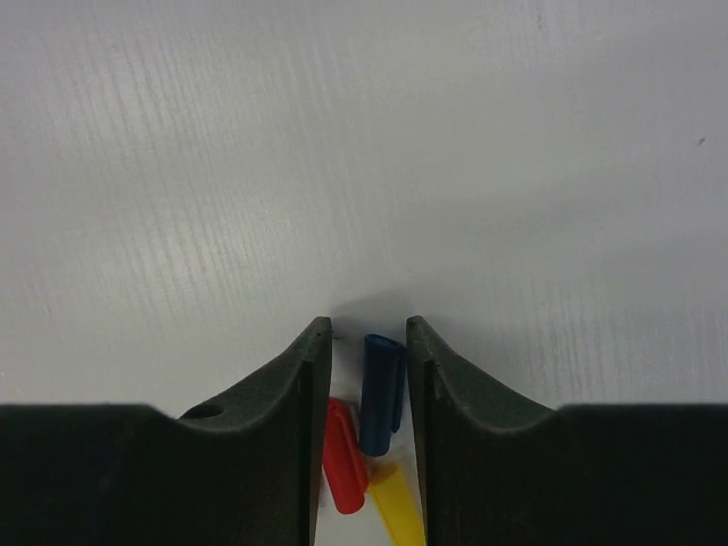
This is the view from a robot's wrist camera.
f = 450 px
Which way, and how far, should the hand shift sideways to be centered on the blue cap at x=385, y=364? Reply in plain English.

The left/right gap between the gripper fingers and the blue cap at x=385, y=364 measures 0.5 cm to the right.

